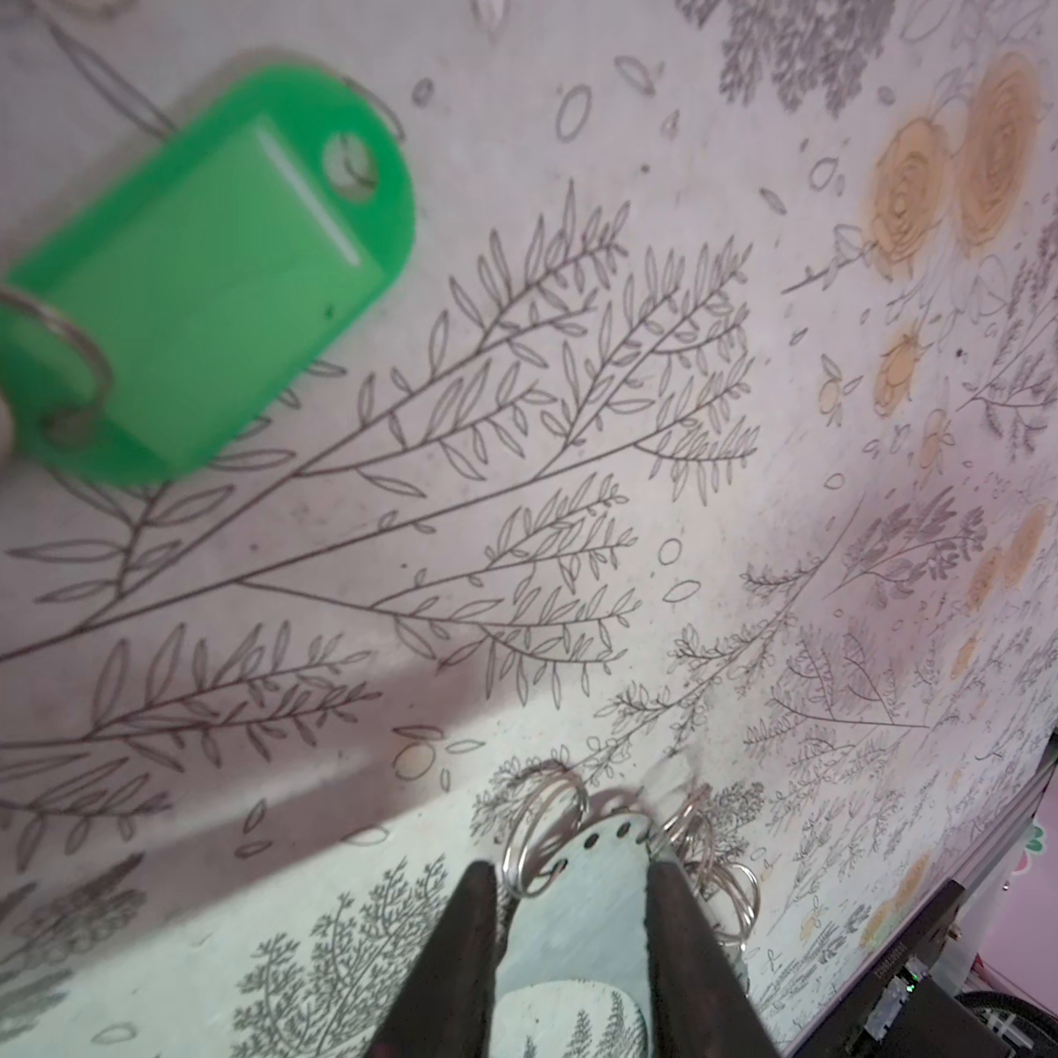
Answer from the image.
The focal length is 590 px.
the thin green plastic key tag at (243, 244) maximum length:
5.0 centimeters
